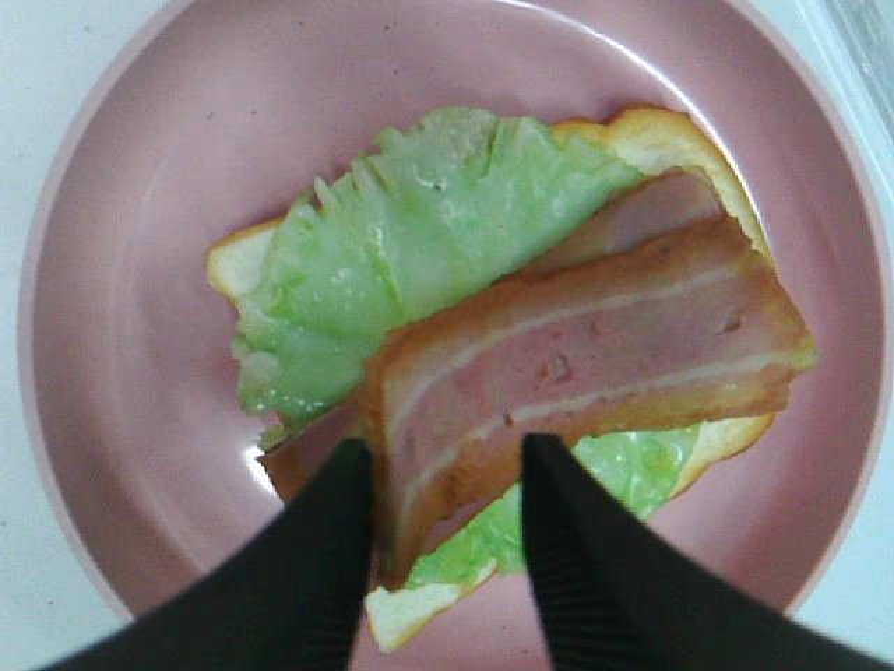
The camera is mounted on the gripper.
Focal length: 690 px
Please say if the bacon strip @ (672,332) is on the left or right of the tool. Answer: right
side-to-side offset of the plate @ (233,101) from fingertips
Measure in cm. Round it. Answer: left 5 centimetres
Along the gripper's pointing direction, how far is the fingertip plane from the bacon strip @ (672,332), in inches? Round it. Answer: 2 inches
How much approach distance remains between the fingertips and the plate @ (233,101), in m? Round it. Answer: 0.08 metres
